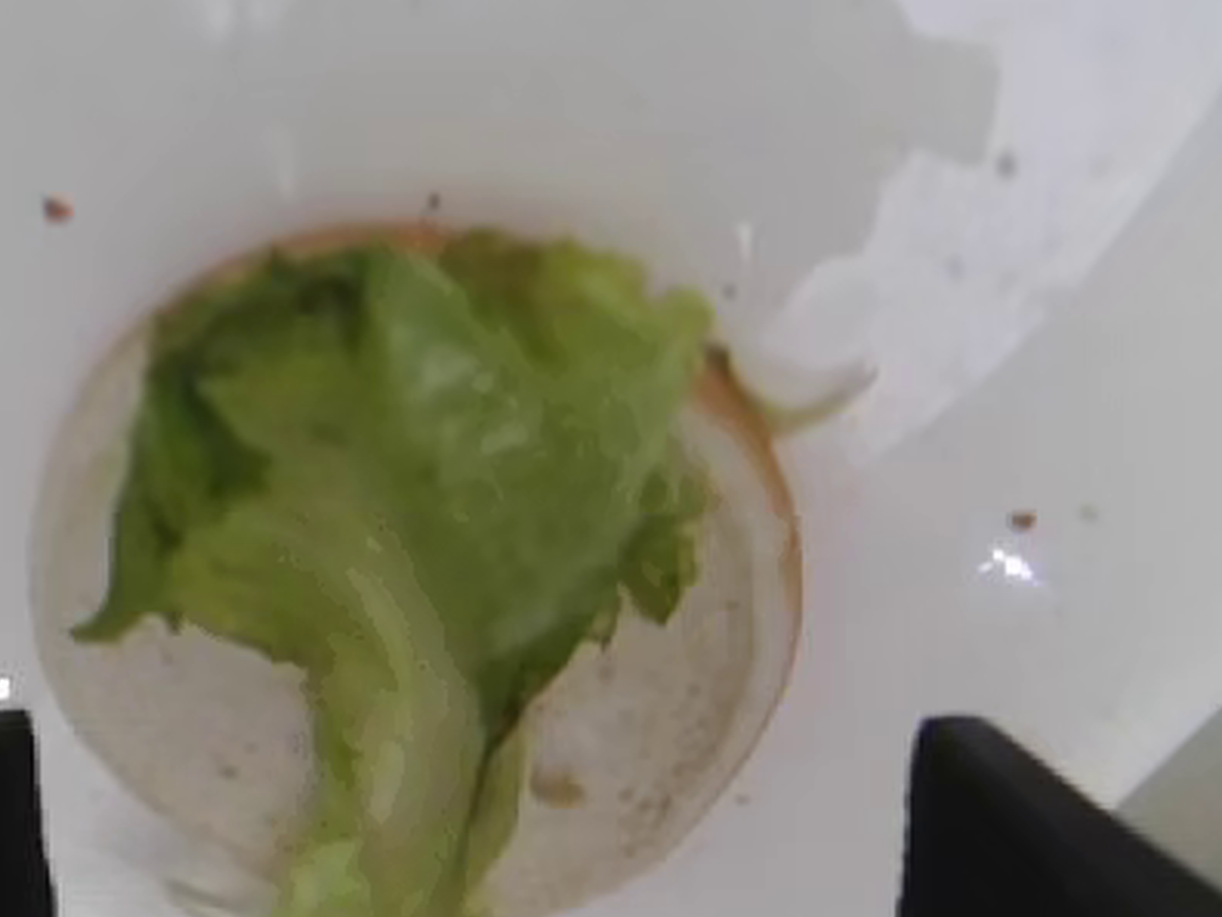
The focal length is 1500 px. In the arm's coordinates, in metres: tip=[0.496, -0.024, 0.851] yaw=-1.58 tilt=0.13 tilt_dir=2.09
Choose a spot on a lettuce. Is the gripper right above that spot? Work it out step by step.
Lettuce: pixel (411, 480)
Spot straight below the gripper: (512, 595)
Offset right in the image ≈ -0.010 m
Offset up in the image ≈ 0.012 m
Image right, in the arm's axes = (cos(yaw), sin(yaw)) = (cos(-1.58), sin(-1.58)) = (-0.009, -1.000)
Image up, in the arm's axes = (-sin(yaw), cos(yaw)) = (1.000, -0.009)
Move = offset right * image right + offset up * image up = -0.010 * (-0.009, -1.000) + 0.012 * (1.000, -0.009) = (0.012, 0.010) m
New position = tip + move = (0.496, -0.024) + (0.012, 0.010) = (0.508, -0.014) m
Length of the move = sqrt(0.012^2 + 0.010^2) = 0.016 m
Lined up (within 0.02 m)? 0.016 < 0.02, so yes
